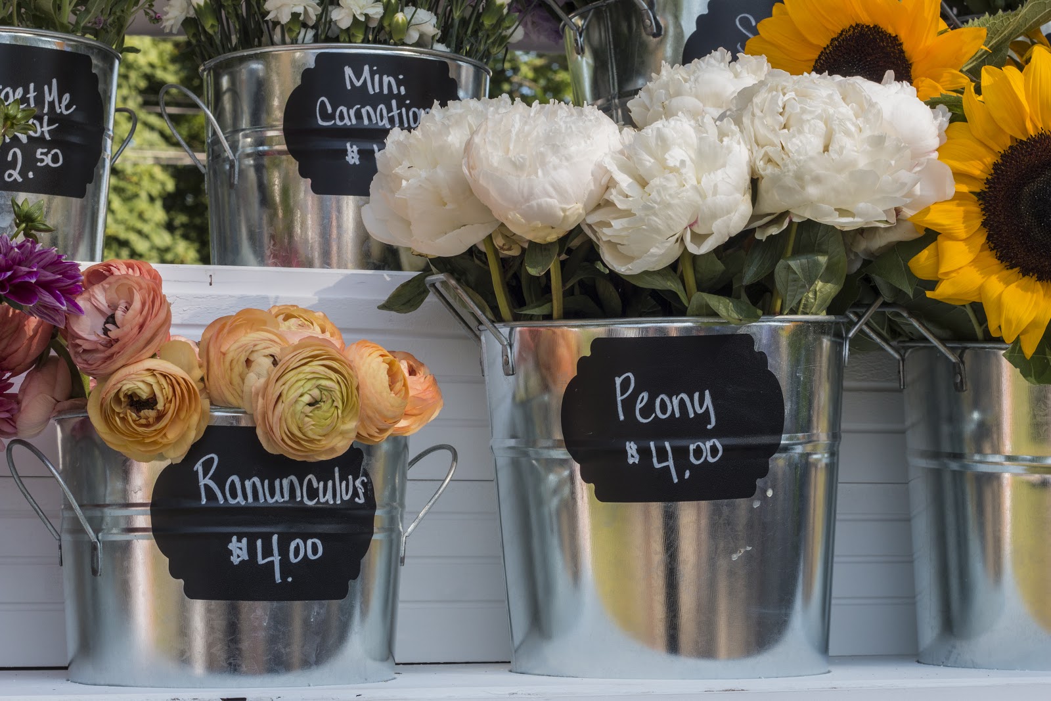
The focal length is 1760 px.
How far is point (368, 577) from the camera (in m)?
1.263
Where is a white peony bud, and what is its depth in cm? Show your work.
Position in the image: (672, 194)
Opposite edges: (602, 253), (740, 136)
Size in pixels = √((740 − 602)² + (253 − 136)²) = 181 px
Real size ≈ 12.3 cm
Distance = focal length × real size / size in pixels = 1760 × 12.3 / 181 = 119.6 cm
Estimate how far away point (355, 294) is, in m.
1.440
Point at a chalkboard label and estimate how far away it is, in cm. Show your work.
Position in the image: (263, 520)
Opposite edges: (150, 510), (370, 533)
Size in pixels = √((370 − 150)² + (533 − 510)²) = 221 px
Real size ≈ 15.4 cm
Distance = focal length × real size / size in pixels = 1760 × 15.4 / 221 = 122.6 cm
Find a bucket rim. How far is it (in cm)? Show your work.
Position in the image: (346, 50)
Opposite edges: (205, 61), (491, 69)
Size in pixels = √((491 − 205)² + (69 − 61)²) = 286 px
Real size ≈ 23.9 cm
Distance = focal length × real size / size in pixels = 1760 × 23.9 / 286 = 147.1 cm
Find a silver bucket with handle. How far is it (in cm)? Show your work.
Position in the image: (665, 490)
Opposite edges: (444, 275), (759, 676)
Size in pixels = √((759 − 444)² + (676 − 275)²) = 510 px
Real size ≈ 36.2 cm
Distance = focal length × real size / size in pixels = 1760 × 36.2 / 510 = 124.9 cm
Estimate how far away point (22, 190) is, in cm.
142.1
